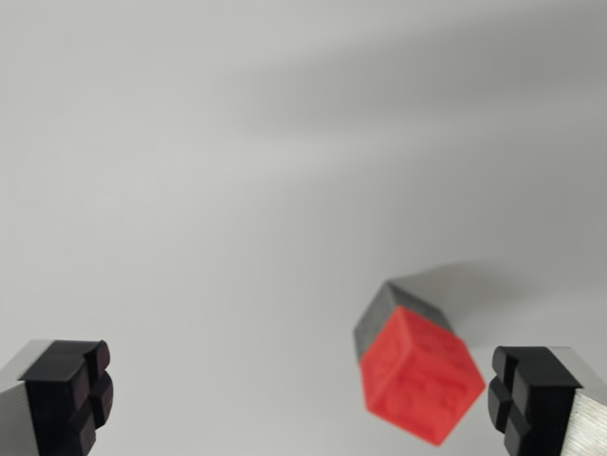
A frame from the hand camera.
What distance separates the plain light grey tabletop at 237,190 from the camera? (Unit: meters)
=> 0.370 m
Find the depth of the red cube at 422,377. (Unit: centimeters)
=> 29.3 cm
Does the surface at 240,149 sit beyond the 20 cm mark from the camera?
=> yep
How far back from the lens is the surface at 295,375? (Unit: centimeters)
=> 41.3 cm
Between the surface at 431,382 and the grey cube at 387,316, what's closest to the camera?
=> the surface at 431,382
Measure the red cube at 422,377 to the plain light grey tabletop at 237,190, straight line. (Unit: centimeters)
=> 18.9 cm
